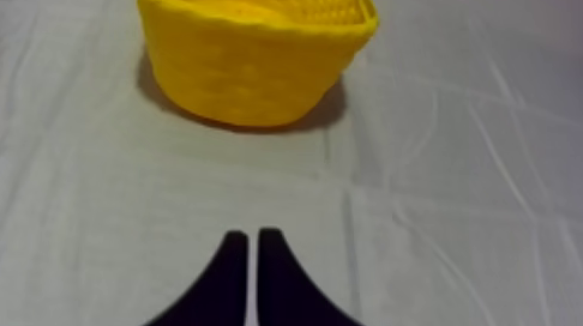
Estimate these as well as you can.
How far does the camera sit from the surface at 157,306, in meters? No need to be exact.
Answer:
Roughly 0.25 m from the viewpoint.
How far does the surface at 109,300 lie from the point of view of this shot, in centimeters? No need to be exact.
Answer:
The camera is 25 cm from the surface at 109,300.
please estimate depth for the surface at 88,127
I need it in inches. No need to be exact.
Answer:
It's 13 in away.
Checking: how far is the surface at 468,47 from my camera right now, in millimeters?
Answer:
Somewhere near 575 mm.
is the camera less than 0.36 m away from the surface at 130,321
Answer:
yes
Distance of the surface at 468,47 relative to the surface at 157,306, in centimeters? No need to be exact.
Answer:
Looks like 51 cm.
